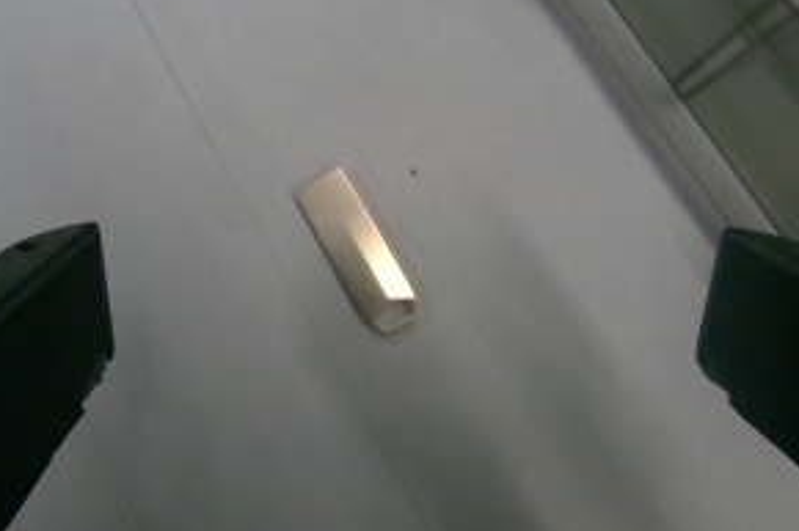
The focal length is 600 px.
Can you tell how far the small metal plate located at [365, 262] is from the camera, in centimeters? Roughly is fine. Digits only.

14

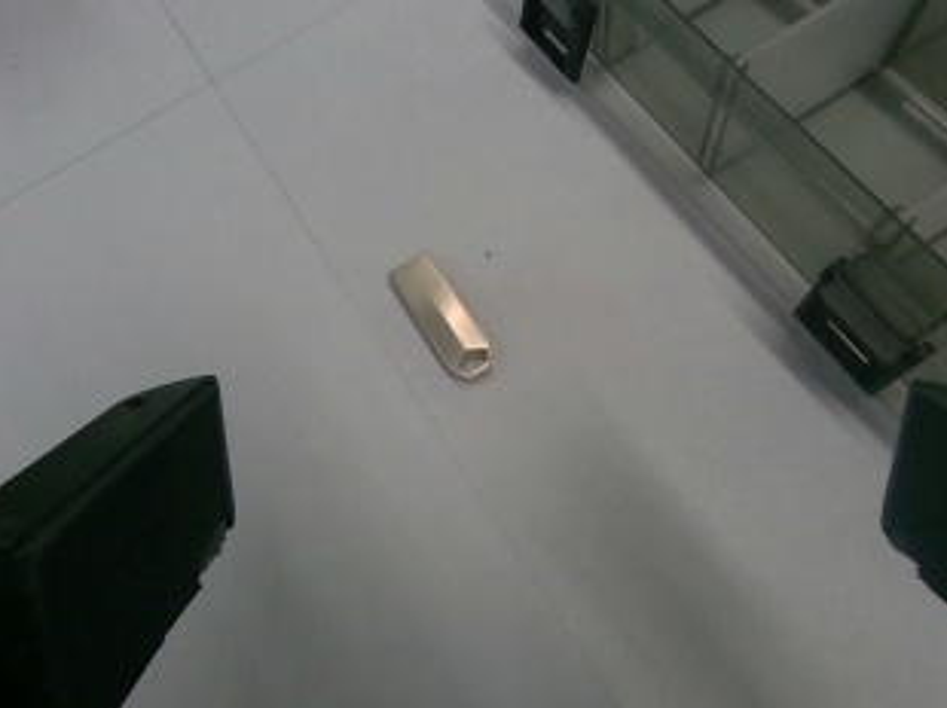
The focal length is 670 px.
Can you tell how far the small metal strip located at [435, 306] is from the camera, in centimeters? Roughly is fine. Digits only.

18

